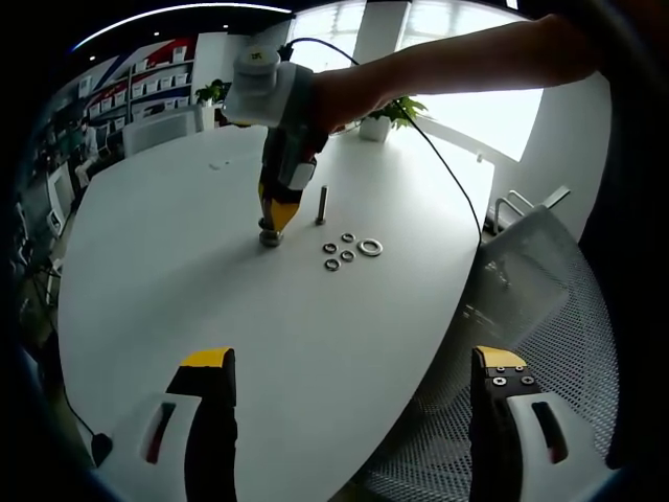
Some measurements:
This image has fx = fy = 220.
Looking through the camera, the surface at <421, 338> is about 21 centimeters away.
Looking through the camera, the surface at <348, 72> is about 15 centimeters away.
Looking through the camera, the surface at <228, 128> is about 85 centimeters away.
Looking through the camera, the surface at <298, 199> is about 23 centimeters away.
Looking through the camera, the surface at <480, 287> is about 30 centimeters away.
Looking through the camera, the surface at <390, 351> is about 20 centimeters away.
